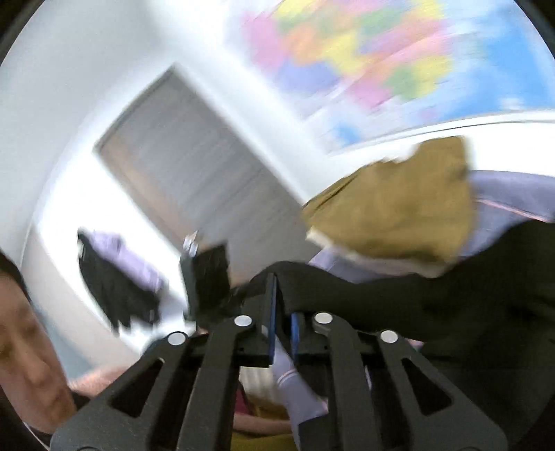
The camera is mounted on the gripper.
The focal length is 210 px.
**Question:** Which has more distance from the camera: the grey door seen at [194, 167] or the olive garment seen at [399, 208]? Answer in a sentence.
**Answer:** For the olive garment seen at [399, 208] versus the grey door seen at [194, 167], the deeper object is the grey door.

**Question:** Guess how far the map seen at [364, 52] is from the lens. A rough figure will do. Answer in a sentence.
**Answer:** The camera sees the map seen at [364, 52] at a depth of 273 millimeters.

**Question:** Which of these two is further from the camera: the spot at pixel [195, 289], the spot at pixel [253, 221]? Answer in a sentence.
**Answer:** Between the spot at pixel [195, 289] and the spot at pixel [253, 221], the one lying at greater depth is the spot at pixel [253, 221].

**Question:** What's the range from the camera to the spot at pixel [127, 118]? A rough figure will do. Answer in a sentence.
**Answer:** Along the camera's viewing axis, the spot at pixel [127, 118] is 1132 millimeters out.

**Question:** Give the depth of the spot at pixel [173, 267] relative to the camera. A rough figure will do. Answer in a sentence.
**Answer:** The spot at pixel [173, 267] has a depth from the camera of 1404 millimeters.

